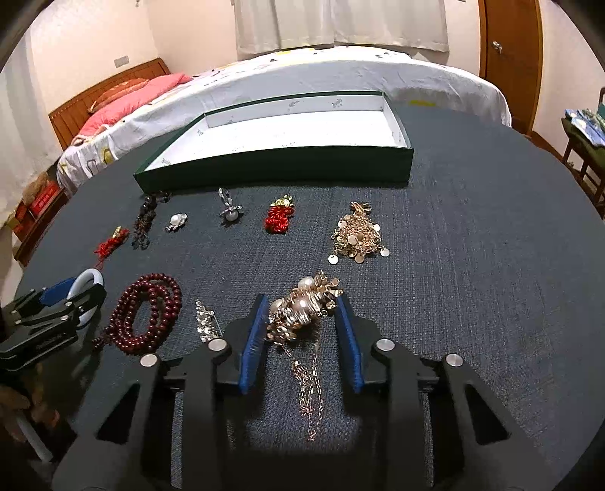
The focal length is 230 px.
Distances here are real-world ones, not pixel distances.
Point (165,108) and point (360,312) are 78.3cm apart.
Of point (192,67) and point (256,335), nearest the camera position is point (256,335).
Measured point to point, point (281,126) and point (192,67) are 215.8cm apart.
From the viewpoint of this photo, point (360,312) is 12.6cm away.
